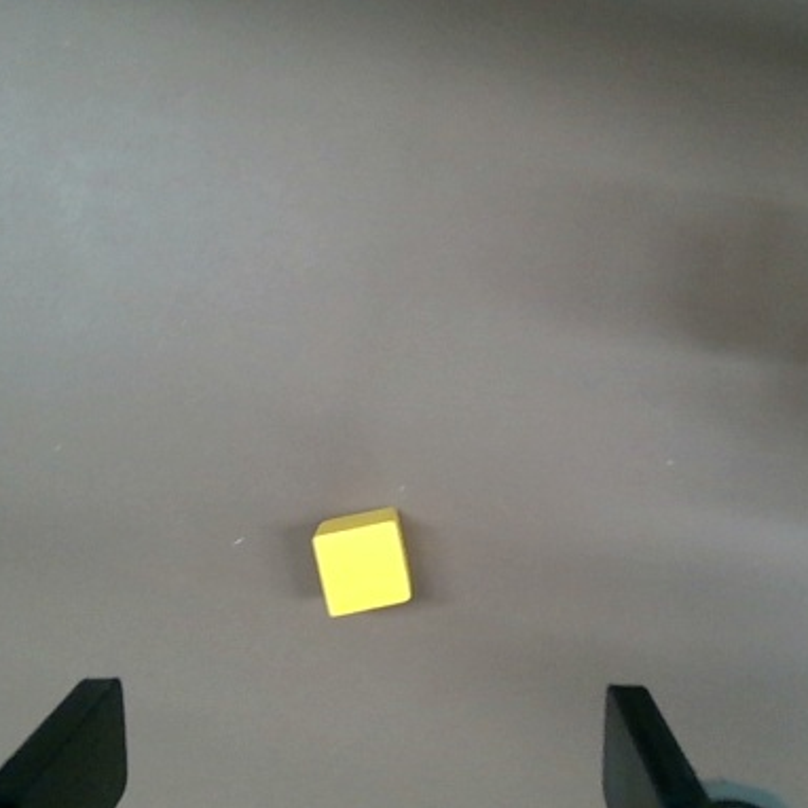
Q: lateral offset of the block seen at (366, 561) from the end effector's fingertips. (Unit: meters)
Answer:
About 0.021 meters to the left, I think.
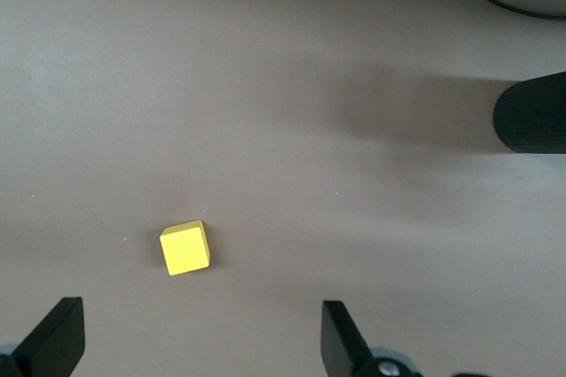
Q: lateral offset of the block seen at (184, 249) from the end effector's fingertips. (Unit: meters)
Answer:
About 0.043 meters to the left, I think.
